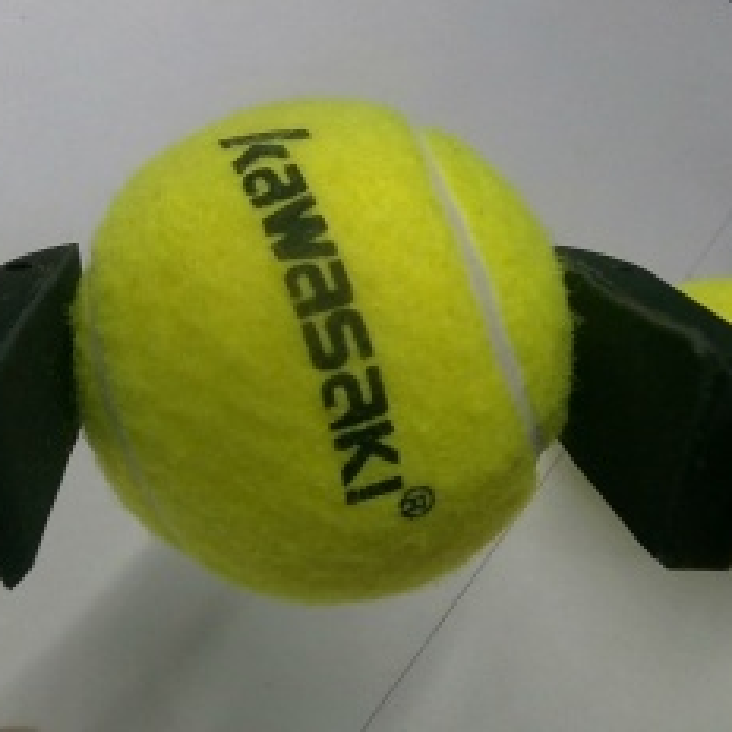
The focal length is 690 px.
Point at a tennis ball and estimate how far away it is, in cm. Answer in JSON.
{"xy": [320, 313], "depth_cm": 5.9}
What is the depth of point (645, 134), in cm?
30.5
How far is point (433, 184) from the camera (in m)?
0.066
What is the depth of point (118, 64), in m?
0.260
